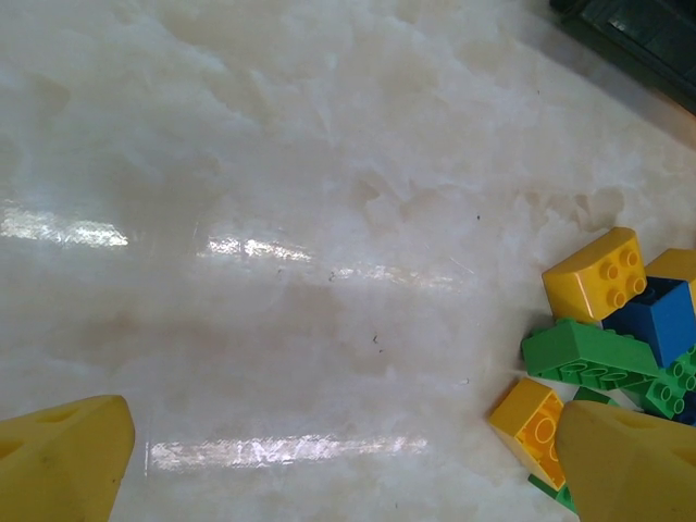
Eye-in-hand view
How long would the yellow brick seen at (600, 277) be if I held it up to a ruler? 5.5 cm
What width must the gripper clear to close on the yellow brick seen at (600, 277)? 3.6 cm
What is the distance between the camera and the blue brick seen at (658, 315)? 22.4 cm
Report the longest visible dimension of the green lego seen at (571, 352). 7.5 cm
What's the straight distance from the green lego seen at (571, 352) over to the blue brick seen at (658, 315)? 6.3 cm
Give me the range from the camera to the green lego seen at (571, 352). 20.3 cm
